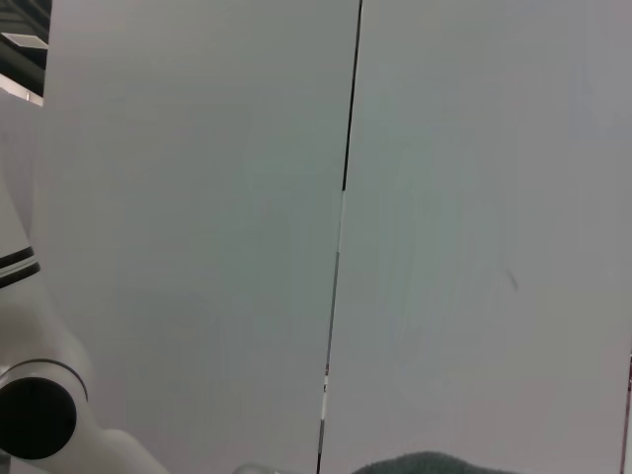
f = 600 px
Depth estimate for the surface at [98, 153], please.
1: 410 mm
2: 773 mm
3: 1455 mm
2
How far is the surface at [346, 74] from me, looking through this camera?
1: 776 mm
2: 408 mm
1
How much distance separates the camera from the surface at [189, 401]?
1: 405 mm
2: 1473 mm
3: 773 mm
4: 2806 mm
3
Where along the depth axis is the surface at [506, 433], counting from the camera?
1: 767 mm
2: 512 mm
1
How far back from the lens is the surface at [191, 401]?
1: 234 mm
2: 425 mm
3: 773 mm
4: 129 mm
3
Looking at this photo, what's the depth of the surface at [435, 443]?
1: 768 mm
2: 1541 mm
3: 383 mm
1
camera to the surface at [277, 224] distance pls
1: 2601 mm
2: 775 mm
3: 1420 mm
2
